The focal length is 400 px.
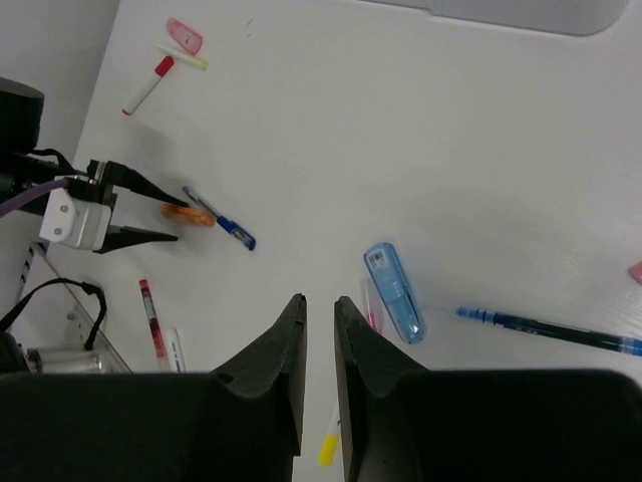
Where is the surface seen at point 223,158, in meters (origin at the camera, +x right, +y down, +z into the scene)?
(-0.125, -0.104, 0.468)

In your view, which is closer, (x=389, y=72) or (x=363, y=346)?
(x=363, y=346)

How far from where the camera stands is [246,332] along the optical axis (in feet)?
1.388

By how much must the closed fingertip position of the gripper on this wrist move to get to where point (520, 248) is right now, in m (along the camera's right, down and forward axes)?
(0.139, -0.020, 0.129)

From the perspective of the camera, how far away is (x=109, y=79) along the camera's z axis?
2.134 feet

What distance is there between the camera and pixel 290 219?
40.1 centimetres

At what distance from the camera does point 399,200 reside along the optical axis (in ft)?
1.097

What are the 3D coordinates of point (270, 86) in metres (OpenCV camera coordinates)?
(-0.064, -0.176, 0.435)

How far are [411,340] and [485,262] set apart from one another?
83mm

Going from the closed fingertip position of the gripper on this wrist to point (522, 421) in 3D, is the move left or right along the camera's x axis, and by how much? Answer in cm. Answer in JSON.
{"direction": "right", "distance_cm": 1.9}

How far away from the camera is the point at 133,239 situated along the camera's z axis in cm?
43.9

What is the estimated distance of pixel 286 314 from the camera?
121mm

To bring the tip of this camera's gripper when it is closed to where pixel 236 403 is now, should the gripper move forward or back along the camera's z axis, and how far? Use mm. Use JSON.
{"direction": "back", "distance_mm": 107}

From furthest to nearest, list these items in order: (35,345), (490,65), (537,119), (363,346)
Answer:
1. (35,345)
2. (490,65)
3. (537,119)
4. (363,346)

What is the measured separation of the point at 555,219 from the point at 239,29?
0.413m

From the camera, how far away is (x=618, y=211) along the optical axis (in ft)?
0.812

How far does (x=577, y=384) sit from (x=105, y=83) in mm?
791

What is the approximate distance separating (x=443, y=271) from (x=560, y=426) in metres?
0.286

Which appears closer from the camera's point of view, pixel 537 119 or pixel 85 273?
pixel 537 119

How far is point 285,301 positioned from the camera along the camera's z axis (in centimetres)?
39.6

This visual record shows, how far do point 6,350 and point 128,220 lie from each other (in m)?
0.220

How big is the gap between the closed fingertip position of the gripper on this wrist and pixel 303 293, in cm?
23.7

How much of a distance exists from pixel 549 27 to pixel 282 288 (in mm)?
308

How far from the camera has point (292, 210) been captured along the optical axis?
0.401m

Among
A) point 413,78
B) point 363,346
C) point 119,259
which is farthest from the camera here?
point 119,259

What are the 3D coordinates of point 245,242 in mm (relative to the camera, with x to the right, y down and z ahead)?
(-89, -4, 426)

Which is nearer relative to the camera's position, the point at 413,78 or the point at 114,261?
the point at 413,78
